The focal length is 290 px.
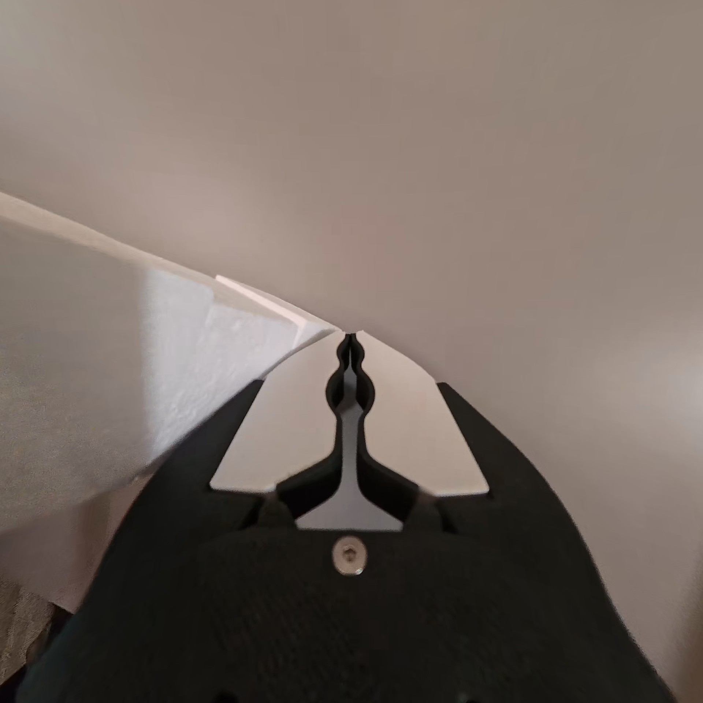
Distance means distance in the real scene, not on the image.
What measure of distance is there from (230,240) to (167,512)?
158mm

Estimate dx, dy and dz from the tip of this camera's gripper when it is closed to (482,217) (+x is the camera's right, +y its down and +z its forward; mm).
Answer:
(68, -62, 8)

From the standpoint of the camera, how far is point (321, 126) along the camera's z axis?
0.17 metres

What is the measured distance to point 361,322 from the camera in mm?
165

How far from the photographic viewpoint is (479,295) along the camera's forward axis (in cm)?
15.4

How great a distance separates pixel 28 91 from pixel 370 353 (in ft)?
0.98

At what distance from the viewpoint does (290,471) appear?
0.223 feet

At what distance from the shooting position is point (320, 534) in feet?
0.17

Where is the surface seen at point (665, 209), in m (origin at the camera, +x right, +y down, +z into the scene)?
(0.148, -0.067, 0.139)

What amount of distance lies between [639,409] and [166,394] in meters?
0.20

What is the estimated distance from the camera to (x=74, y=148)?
0.19 m

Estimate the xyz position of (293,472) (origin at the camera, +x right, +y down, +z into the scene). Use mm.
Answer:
(-13, 28, 68)

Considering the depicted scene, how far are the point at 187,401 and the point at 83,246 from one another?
0.04m

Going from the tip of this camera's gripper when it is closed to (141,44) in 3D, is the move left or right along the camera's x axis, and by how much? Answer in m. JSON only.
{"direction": "left", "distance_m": 0.130}

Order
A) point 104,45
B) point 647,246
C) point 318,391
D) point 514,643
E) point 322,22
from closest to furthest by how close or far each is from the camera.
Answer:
1. point 514,643
2. point 318,391
3. point 647,246
4. point 322,22
5. point 104,45

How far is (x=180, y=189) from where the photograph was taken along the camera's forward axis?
0.18 meters

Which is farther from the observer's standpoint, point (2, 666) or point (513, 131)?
point (2, 666)

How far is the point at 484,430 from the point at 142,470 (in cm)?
9.4

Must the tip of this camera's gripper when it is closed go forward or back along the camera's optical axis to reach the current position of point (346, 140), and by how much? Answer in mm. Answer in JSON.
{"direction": "forward", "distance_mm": 19}

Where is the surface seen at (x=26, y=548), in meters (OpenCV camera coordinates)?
(-0.227, 0.138, 0.206)

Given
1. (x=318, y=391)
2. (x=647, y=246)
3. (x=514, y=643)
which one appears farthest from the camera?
(x=647, y=246)

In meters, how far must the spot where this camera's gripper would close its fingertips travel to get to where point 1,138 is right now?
0.28

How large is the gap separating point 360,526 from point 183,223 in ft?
0.69

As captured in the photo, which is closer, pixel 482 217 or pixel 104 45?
pixel 482 217

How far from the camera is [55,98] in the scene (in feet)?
0.64

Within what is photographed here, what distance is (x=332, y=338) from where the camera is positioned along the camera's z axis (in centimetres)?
12.1

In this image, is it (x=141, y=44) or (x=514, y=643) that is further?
(x=141, y=44)
